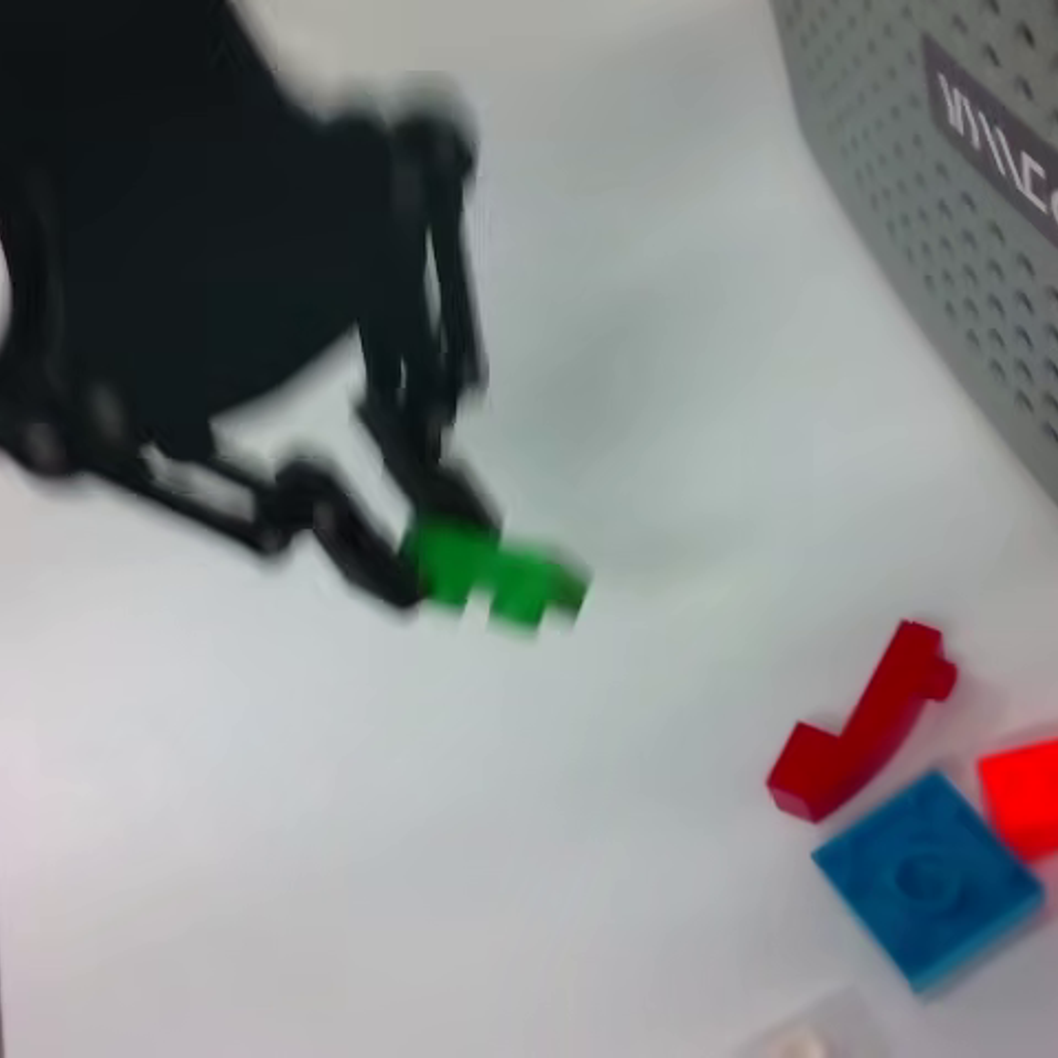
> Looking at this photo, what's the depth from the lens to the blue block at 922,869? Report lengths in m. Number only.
0.26
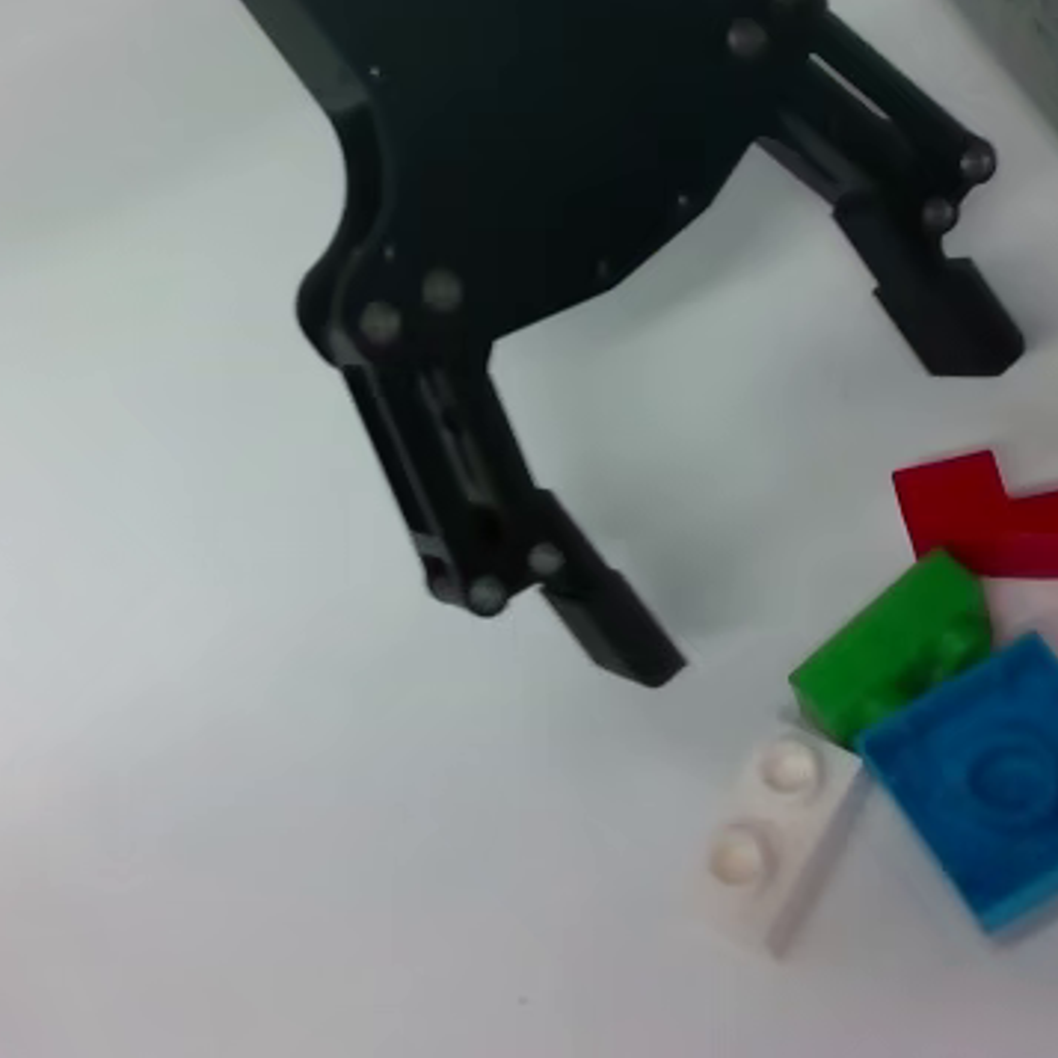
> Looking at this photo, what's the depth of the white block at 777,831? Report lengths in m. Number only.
0.27
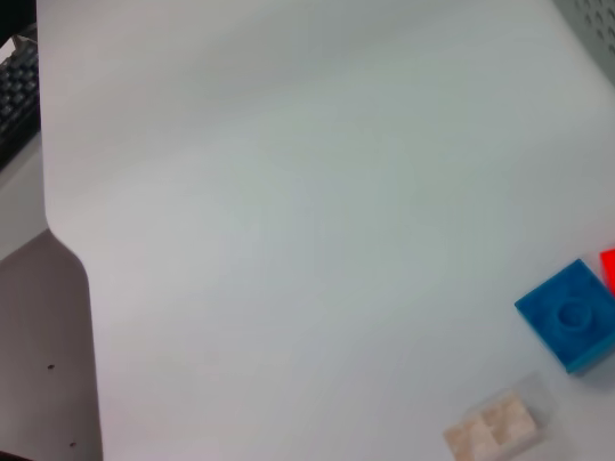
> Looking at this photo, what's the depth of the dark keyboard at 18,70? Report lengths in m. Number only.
0.82
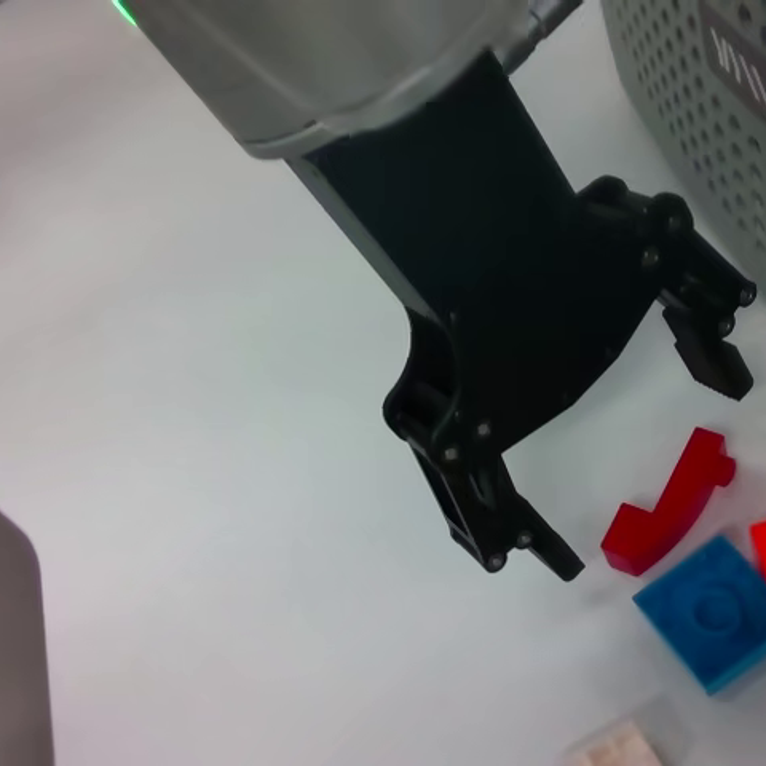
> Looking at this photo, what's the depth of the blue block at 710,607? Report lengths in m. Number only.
0.26
